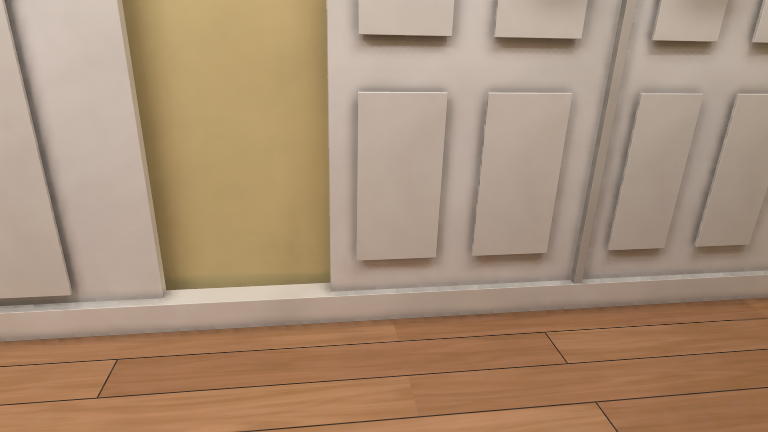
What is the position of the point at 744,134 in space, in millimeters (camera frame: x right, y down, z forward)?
(1145, -259, 1639)

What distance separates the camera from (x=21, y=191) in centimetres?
140.0

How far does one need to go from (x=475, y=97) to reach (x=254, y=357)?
994mm

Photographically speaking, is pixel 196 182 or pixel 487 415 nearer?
pixel 487 415

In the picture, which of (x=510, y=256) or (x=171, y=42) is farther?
(x=510, y=256)

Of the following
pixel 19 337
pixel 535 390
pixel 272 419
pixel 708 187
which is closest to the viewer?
pixel 272 419

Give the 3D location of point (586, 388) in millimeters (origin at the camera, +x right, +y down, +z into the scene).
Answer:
(559, 476, 1423)

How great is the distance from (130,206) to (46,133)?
0.28 meters

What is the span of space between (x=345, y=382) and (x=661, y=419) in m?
0.82

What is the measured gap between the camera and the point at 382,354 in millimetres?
1537

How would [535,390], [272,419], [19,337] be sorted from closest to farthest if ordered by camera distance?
[272,419]
[535,390]
[19,337]

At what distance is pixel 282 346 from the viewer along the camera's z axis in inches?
61.42

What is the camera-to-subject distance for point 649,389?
1.43m

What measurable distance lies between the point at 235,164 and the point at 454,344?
0.87 m

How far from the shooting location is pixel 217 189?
1603 millimetres

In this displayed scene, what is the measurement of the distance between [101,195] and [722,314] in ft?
6.71

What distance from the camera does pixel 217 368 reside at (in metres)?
1.46

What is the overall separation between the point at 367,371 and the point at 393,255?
0.36 meters

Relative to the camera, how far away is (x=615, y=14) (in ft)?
4.79

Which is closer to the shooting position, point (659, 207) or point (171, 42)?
point (171, 42)

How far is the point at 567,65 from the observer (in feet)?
4.91

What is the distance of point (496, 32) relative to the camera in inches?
55.52

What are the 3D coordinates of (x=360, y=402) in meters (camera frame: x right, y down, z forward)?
(-0.061, 0.488, 1.349)
